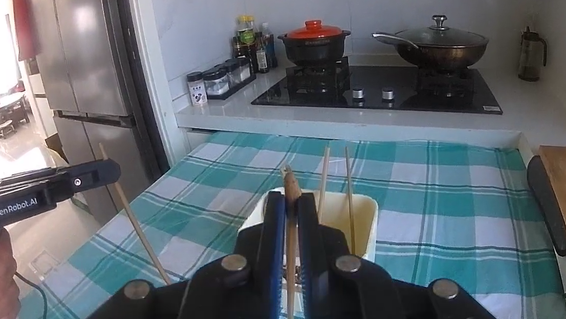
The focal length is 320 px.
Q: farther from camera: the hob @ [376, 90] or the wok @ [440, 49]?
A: hob
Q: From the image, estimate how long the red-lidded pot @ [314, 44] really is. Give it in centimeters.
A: 22.5
